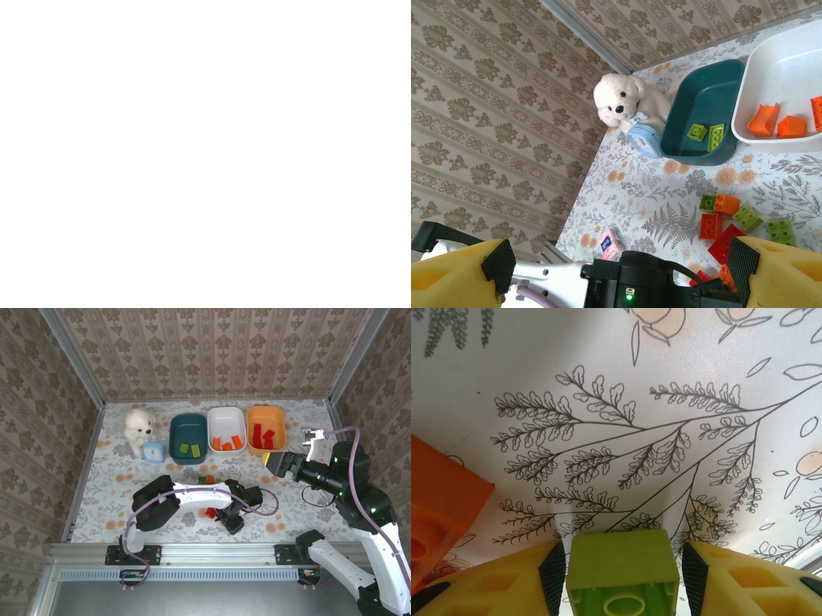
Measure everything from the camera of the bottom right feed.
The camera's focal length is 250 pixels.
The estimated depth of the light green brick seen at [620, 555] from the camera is 7.5 cm.
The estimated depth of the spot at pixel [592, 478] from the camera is 7.8 cm.
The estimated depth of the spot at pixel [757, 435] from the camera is 7.3 cm.
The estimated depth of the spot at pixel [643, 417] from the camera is 6.8 cm.
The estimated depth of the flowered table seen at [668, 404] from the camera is 6.7 cm.
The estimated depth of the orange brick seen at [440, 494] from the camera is 6.2 cm.
